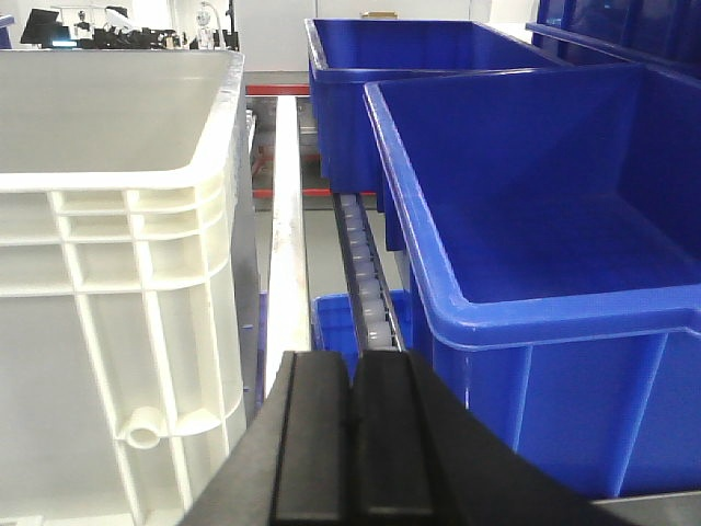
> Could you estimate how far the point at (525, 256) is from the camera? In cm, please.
60.1 cm
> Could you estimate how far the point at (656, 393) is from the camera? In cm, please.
29.3 cm
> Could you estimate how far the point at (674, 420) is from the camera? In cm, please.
30.5 cm
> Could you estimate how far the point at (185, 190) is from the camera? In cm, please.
22.7 cm
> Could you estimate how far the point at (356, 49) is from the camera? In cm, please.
107.2 cm
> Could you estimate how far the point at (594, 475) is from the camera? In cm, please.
32.9 cm
